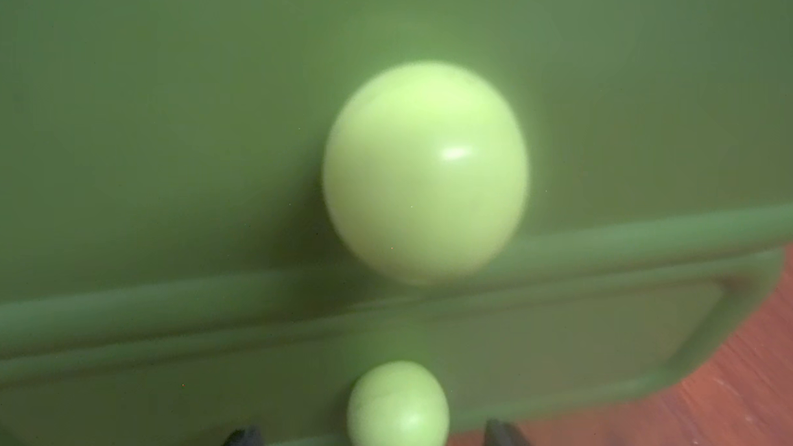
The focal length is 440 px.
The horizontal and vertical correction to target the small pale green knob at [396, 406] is 0.3 centimetres to the right and 1.4 centimetres up.
